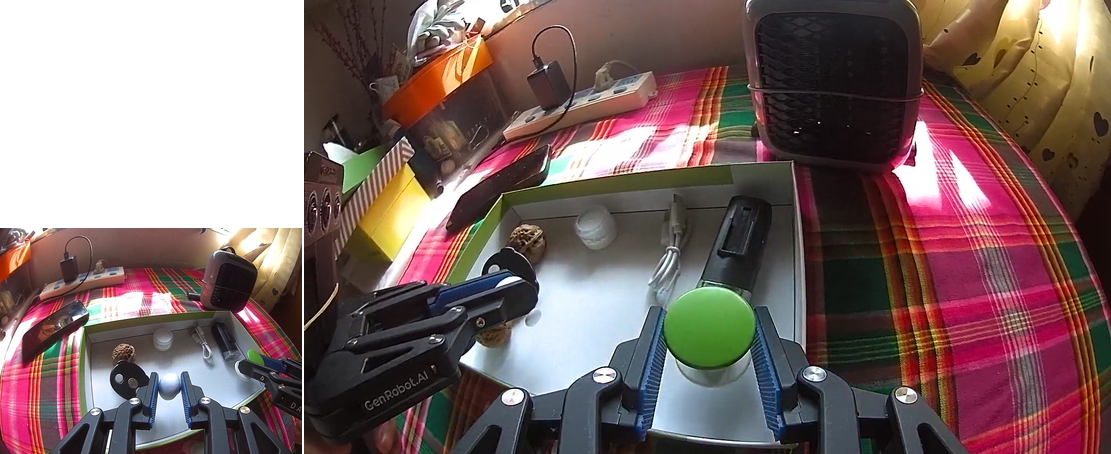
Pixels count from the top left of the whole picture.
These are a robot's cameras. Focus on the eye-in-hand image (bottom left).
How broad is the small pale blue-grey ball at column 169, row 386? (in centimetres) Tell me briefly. That'd be about 2.3 cm.
